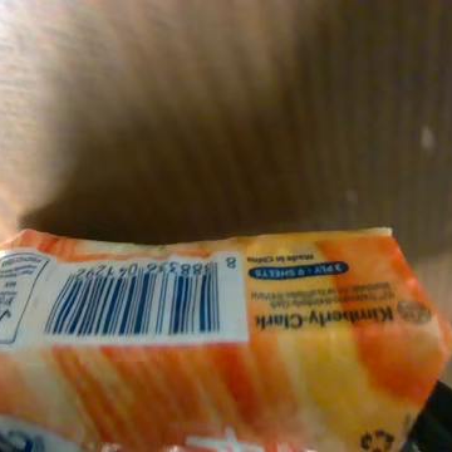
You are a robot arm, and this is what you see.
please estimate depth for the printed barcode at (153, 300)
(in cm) 5.9 centimeters.
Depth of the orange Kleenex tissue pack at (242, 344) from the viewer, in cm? 5.2 centimeters.
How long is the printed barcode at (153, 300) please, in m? 0.024 meters.
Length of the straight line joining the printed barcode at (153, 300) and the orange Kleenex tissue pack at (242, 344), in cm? 1.5 centimeters.
